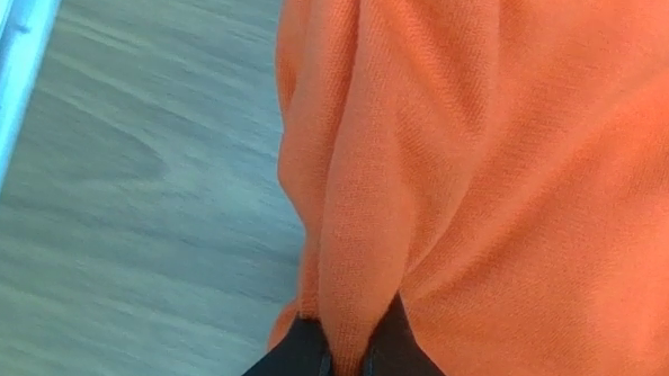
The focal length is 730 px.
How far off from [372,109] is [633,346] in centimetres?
9.6

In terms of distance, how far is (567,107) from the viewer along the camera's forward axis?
16.3 cm

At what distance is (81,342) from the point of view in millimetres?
210

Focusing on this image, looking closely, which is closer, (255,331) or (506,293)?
(506,293)

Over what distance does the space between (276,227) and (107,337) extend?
0.06m

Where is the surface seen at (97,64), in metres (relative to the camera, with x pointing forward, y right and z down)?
(0.206, -0.064, -0.033)

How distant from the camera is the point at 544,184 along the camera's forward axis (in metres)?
0.17

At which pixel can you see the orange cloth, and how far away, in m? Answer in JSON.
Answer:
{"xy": [614, 130], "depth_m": 0.169}

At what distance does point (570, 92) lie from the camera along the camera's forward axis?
16.3cm

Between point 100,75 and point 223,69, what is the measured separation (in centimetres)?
3.4

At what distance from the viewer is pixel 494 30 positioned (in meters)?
0.15

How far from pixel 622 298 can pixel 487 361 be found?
1.46 inches

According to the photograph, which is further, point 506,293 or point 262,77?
point 262,77

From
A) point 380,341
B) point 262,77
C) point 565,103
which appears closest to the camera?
point 380,341

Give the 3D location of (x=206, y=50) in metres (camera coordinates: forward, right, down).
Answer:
(0.203, -0.034, -0.037)

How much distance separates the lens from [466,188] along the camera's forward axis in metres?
0.16

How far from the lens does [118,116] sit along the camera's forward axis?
206 mm

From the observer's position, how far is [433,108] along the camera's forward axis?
0.471 ft
